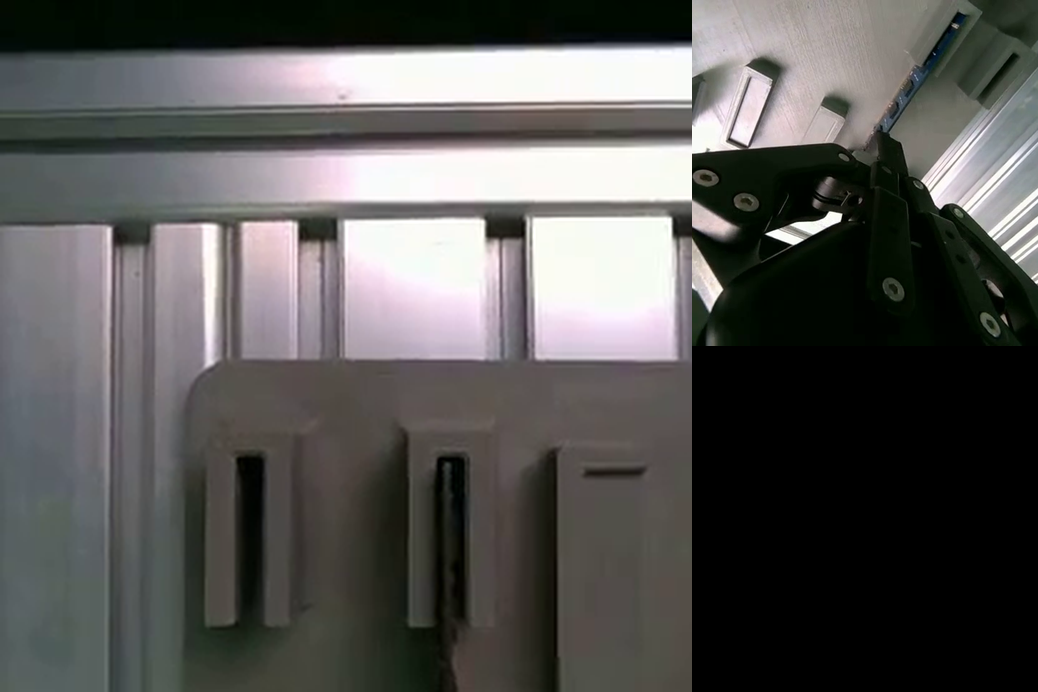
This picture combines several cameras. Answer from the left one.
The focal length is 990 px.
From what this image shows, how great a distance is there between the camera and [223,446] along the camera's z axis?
17.8 centimetres

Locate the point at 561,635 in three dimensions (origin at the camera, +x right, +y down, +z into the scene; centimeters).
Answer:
(4.1, 5.5, 18.3)

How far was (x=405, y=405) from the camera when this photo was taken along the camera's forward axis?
7.86 inches

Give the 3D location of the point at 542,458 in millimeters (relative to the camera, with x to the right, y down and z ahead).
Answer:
(40, 23, 197)

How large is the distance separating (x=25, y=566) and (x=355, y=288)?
89 millimetres

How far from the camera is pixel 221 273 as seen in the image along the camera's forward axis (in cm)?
21.0

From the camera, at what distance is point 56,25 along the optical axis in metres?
0.811

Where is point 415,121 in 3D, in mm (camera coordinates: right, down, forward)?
(15, -47, 210)

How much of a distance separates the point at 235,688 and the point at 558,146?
0.426ft

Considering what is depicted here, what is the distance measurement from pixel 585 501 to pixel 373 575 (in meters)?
0.045

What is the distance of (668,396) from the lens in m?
0.197

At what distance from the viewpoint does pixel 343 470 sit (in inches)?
7.83

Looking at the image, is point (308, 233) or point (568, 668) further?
point (308, 233)

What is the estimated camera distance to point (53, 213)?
21.2 cm

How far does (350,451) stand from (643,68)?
0.101 meters

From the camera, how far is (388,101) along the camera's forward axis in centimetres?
21.0

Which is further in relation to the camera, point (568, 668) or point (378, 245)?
point (378, 245)

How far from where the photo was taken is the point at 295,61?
21.2 cm

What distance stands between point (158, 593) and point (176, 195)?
0.271 ft
